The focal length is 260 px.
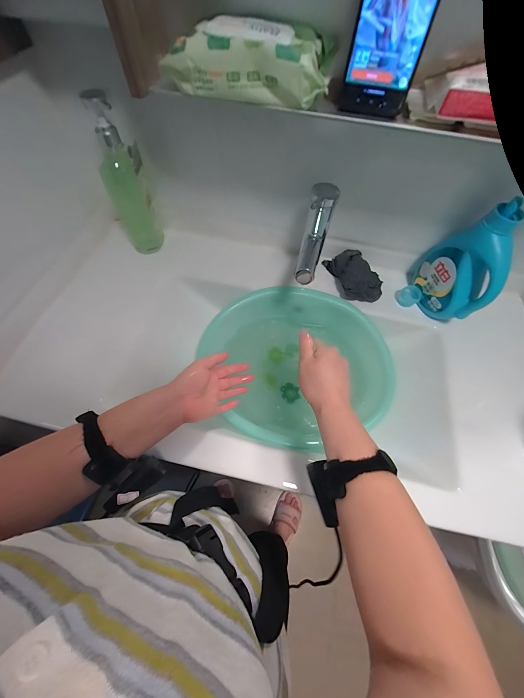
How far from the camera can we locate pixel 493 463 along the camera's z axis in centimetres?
43.1

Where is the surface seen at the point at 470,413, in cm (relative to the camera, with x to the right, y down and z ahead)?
(38.2, 12.0, 47.8)

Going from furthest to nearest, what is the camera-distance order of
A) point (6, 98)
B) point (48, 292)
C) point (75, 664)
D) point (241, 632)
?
point (48, 292) > point (6, 98) > point (241, 632) > point (75, 664)

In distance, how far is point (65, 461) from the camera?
279 mm

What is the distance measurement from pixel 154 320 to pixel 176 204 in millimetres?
269

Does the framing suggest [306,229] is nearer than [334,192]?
No

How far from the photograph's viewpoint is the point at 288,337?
2.068 ft

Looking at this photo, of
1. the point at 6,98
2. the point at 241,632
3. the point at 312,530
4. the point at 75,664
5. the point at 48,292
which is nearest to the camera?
the point at 75,664

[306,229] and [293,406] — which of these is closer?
[306,229]

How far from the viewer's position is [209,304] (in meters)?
0.63

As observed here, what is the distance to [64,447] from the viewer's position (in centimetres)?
28.6

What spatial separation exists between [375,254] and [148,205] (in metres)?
0.53

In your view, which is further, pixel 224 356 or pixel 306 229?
pixel 306 229

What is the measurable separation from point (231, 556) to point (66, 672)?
18.1 centimetres

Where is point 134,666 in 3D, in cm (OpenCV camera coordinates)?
(-7.0, 17.4, 14.3)

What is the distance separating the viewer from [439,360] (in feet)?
1.76

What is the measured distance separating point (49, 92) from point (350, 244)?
58.2cm

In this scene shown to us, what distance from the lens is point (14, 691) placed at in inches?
4.70

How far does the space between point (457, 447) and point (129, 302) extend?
73.7 centimetres

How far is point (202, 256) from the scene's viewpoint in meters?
0.70

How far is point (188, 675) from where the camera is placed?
0.14m

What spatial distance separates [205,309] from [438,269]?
50.4cm

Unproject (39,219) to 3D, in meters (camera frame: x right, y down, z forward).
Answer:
(-0.398, -0.232, 0.464)
